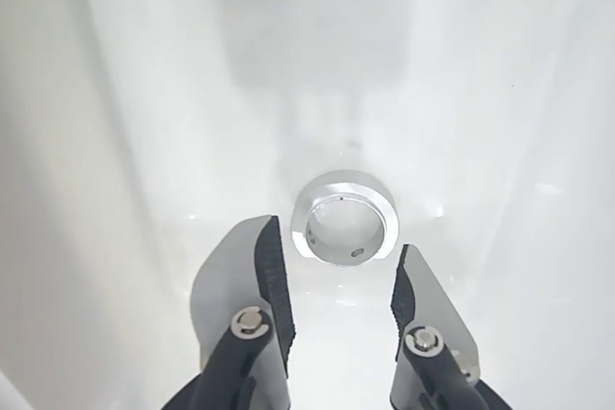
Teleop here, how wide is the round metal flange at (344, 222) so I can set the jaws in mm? 48
